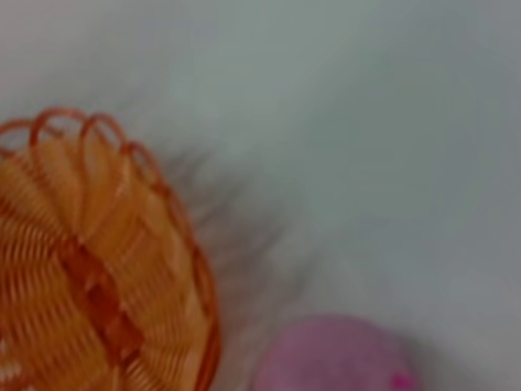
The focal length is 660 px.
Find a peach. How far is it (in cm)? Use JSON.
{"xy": [339, 373], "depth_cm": 23.1}
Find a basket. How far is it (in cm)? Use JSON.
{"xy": [68, 290], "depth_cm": 30.7}
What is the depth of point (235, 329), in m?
0.288
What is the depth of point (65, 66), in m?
0.395
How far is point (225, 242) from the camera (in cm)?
31.0
